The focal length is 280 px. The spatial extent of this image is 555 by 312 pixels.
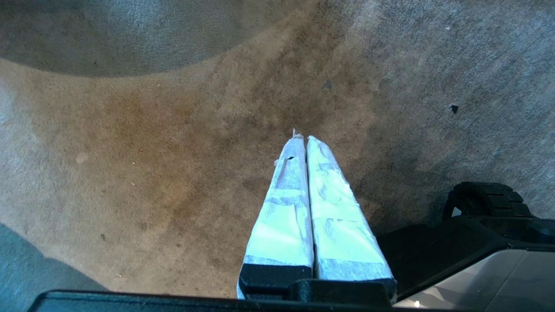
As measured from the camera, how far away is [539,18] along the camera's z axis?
0.463 metres

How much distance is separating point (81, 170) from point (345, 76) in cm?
55.2

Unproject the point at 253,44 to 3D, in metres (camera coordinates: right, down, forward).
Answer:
(-0.041, -0.207, 0.490)

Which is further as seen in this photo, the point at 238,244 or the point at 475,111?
the point at 238,244

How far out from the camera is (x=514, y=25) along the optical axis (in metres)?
0.466

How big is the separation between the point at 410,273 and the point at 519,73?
0.413m

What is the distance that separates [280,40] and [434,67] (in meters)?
0.274

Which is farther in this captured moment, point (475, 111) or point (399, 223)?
point (399, 223)

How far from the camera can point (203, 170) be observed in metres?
0.559

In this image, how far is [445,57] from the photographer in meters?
0.484

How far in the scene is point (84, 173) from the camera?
571 mm

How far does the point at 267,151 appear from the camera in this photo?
0.543 metres

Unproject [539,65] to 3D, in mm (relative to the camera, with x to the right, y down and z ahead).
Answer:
(455, -168, 482)

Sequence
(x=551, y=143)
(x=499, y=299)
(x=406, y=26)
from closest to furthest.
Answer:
1. (x=499, y=299)
2. (x=406, y=26)
3. (x=551, y=143)

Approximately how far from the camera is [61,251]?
63.4 cm

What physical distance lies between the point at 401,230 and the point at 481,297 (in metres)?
0.254

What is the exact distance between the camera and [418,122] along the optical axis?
0.517 m

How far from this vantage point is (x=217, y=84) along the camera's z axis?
510 millimetres

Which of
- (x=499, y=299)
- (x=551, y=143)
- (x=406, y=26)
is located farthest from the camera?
(x=551, y=143)

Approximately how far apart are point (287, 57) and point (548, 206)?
0.589m

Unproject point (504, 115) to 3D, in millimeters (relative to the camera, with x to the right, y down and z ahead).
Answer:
(416, -85, 506)

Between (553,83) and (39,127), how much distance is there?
3.138ft
